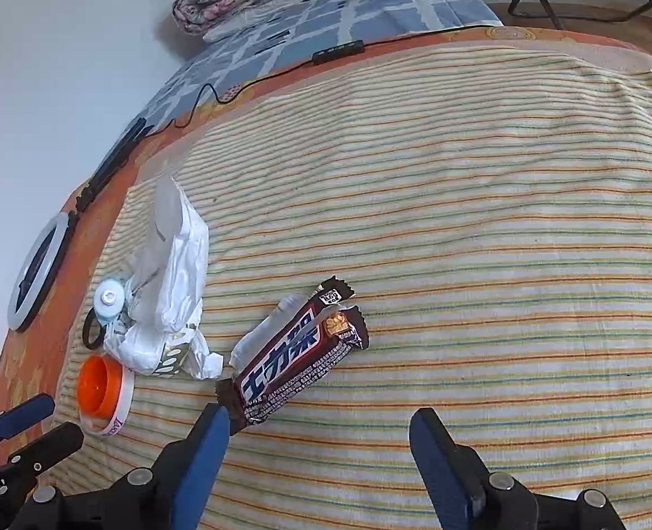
**Question:** How far apart, point to point, are the point at x=104, y=159 and the orange lid at x=102, y=383 in inches? Round it. Don't use digits.
**Answer:** Thirty-four inches.

**Question:** Work out how far the orange lid at x=102, y=383 is from the camera's viewpoint. (Unit: inches) Round it. Don't use digits.
**Answer:** Eight inches.

**Question:** Could you work out the distance between the point at x=153, y=87 and the candy bar wrapper at x=298, y=357 in inches? Round it. Don't use digits.
**Answer:** Forty-nine inches.

**Question:** Which has the lower depth value, the point at x=435, y=53 or the point at x=48, y=453?
**Answer:** The point at x=48, y=453.

**Question:** What's the 3D distance the point at x=435, y=53 to the point at x=592, y=283 in inches? Round it. Don't use digits.
**Answer:** Ten inches.

**Question:** The candy bar wrapper at x=298, y=357 or the point at x=104, y=159: which one is farther away from the camera?
**Answer:** The point at x=104, y=159.

